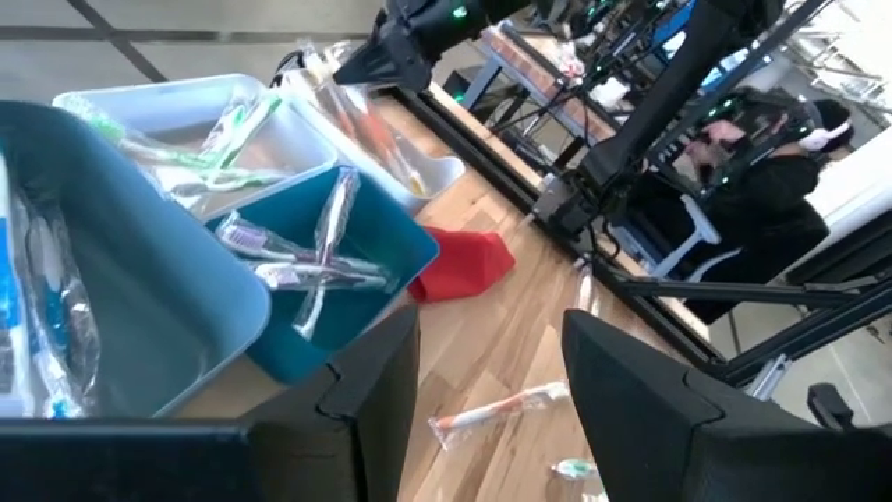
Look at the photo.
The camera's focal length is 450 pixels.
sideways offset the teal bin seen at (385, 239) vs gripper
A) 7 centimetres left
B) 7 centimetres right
A)
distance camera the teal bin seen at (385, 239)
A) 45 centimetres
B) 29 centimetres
A)
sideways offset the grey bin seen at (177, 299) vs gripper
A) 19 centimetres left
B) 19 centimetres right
A)
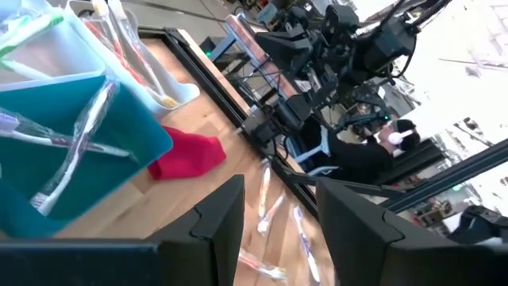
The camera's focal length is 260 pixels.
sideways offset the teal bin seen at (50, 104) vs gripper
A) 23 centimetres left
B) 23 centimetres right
A)
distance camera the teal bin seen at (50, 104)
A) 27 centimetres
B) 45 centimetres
A)
